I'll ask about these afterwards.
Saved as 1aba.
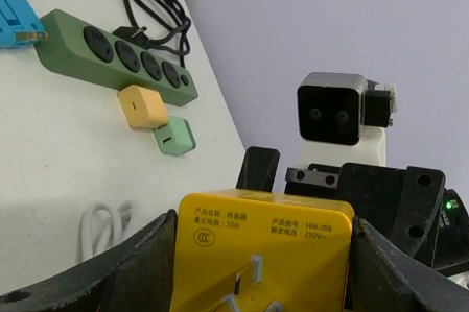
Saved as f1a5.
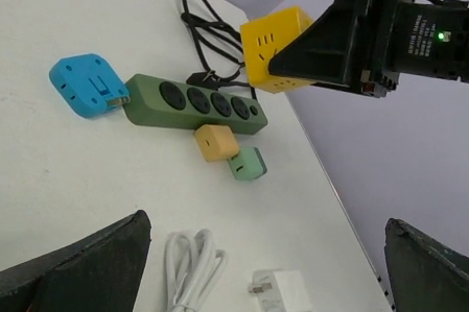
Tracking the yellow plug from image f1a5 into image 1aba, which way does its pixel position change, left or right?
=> Left.
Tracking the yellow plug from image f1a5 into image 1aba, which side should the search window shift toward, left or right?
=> Left.
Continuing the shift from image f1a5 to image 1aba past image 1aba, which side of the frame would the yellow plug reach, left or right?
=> Left.
